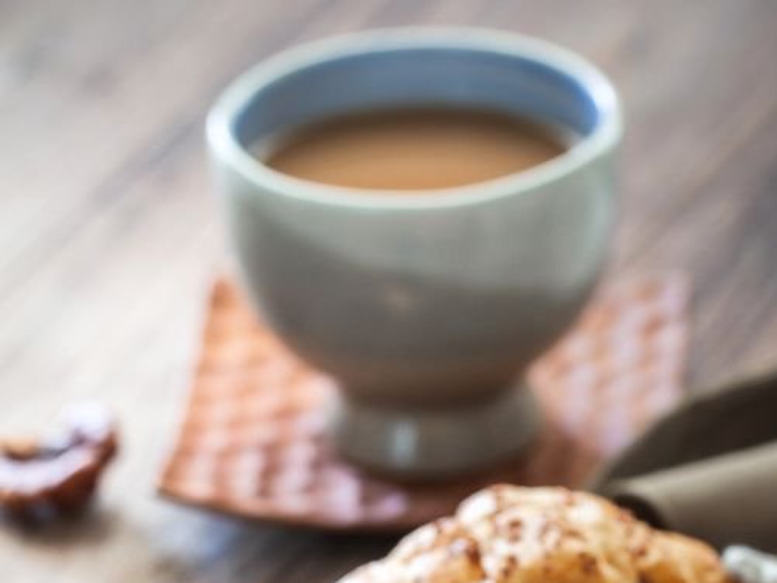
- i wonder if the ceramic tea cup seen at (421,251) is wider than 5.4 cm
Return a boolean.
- True
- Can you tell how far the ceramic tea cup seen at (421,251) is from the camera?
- Close to 61.5 cm.
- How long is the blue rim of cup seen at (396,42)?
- Best guess, 8.2 cm.
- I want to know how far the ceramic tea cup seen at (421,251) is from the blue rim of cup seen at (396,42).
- Best guess: 6.7 cm.
